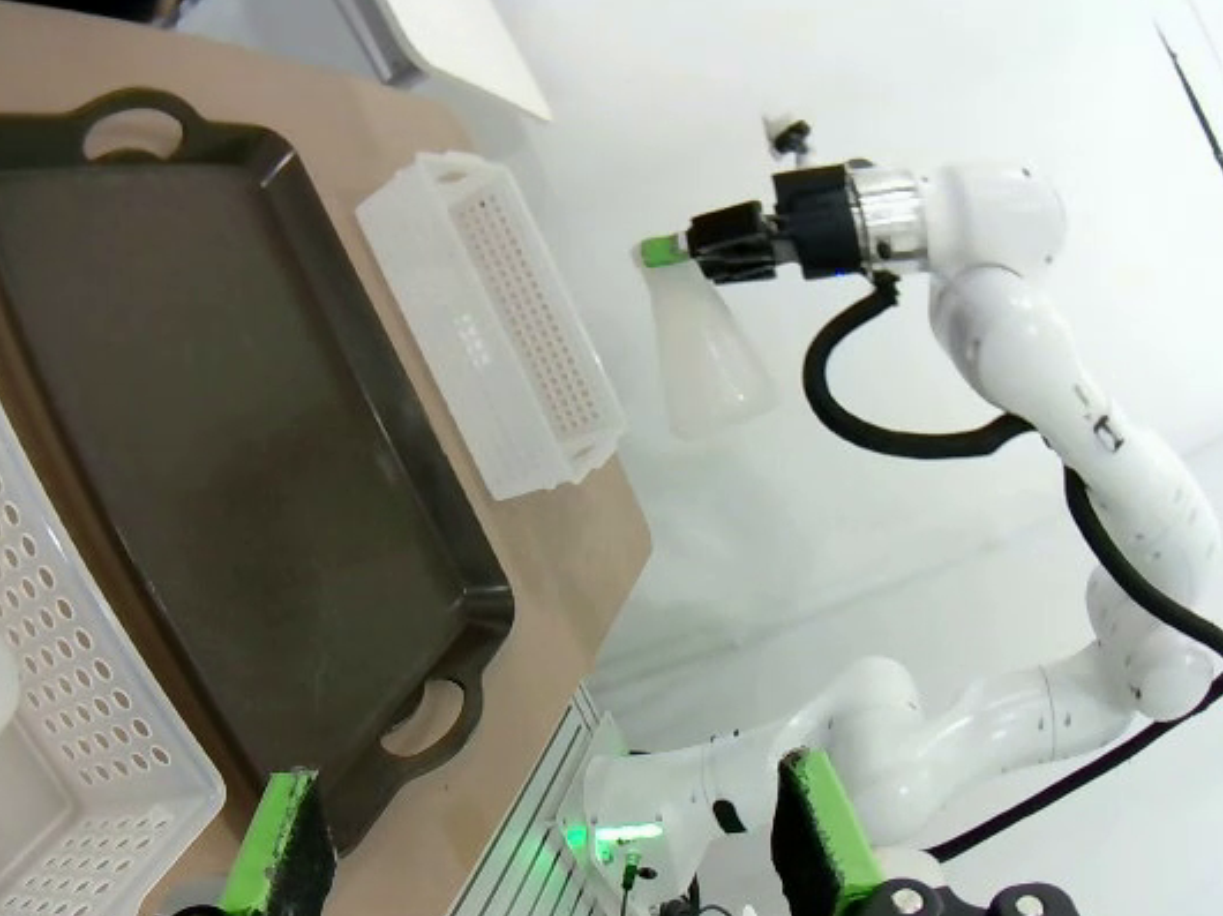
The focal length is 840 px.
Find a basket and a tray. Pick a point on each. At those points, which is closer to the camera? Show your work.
Basket: at (458, 243), depth ≈ 60.7 cm
Tray: at (273, 492), depth ≈ 45.0 cm
Compare the depths: 45.0 < 60.7
Closer to the camera: tray
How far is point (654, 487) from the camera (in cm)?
170.1
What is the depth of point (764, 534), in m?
1.659
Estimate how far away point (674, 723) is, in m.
1.863
